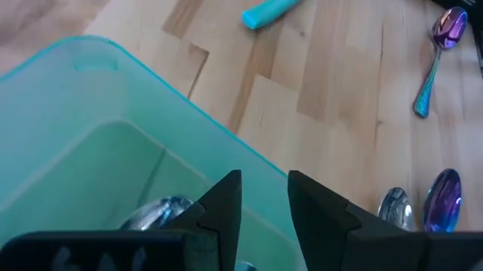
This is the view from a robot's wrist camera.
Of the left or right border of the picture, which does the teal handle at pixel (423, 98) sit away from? left
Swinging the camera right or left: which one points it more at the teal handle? right
